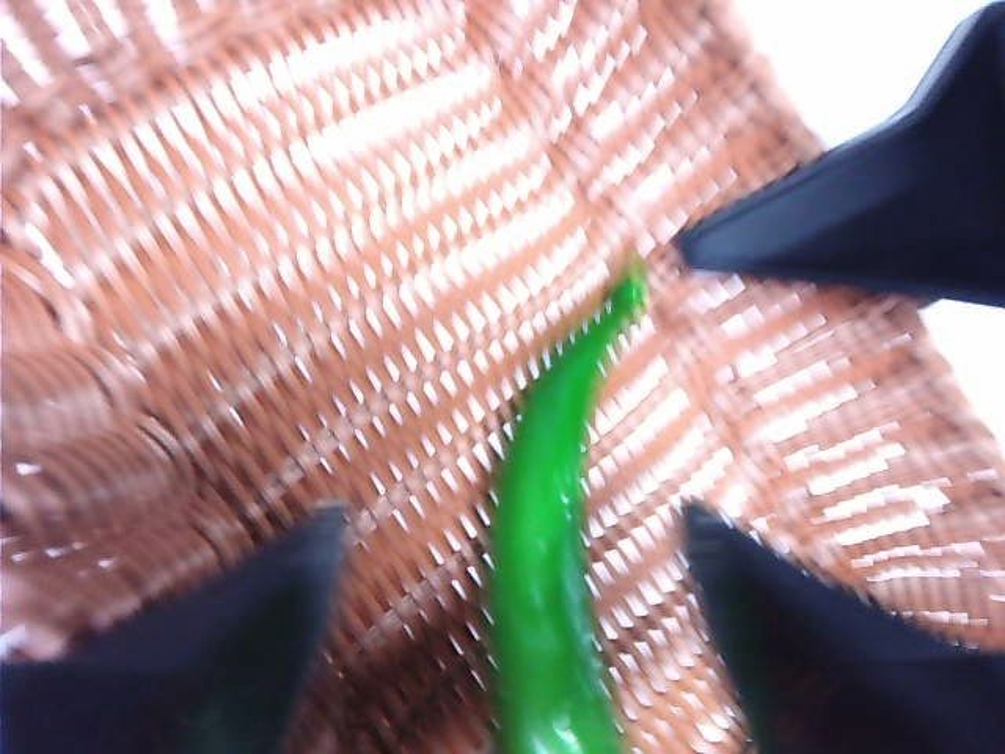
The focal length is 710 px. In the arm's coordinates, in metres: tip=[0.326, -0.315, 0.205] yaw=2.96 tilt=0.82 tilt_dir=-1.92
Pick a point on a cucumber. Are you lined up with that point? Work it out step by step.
Cucumber: pixel (551, 597)
Spot straight below the gripper: (493, 553)
Offset right in the image: about 0.011 m
Offset up in the image: about -0.010 m
Image right, in the arm's axes = (cos(yaw), sin(yaw)) = (cos(2.96), sin(2.96)) = (-0.984, 0.181)
Image up, in the arm's axes = (-sin(yaw), cos(yaw)) = (-0.181, -0.984)
Move = offset right * image right + offset up * image up = 0.011 * (-0.984, 0.181) + (-0.010) * (-0.181, -0.984) = (-0.009, 0.012) m
New position = tip + move = (0.326, -0.315) + (-0.009, 0.012) = (0.317, -0.303) m
Distance to move = sqrt((-0.009)^2 + 0.012^2) = 0.015 m
Lined up (within 0.02 m)? 0.015 < 0.02, so yes
